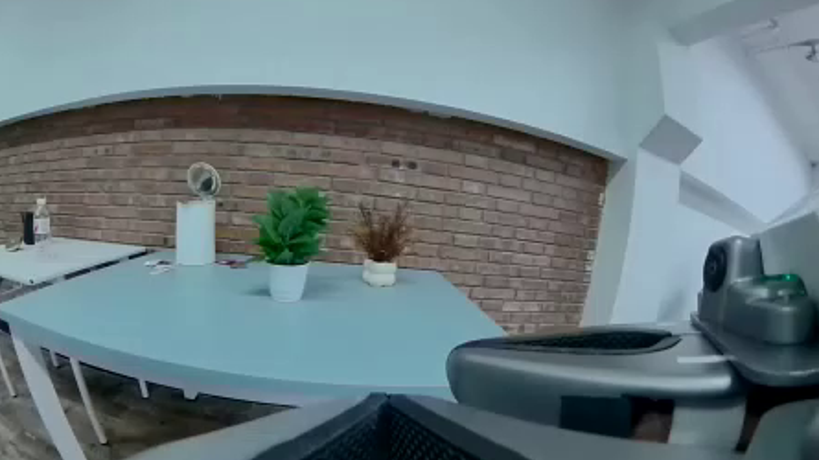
Estimate the green plant at (293, 225)'s real width, not how big it looks in the image. Give it in centimeters. 14.2
For the log: distance between the white pot at (289, 282) and the green plant at (293, 225)? Give it in centimeters. 13.4
From where this photo was taken, how far away is the white pot at (289, 282)? Give it in centimeters. 62.1
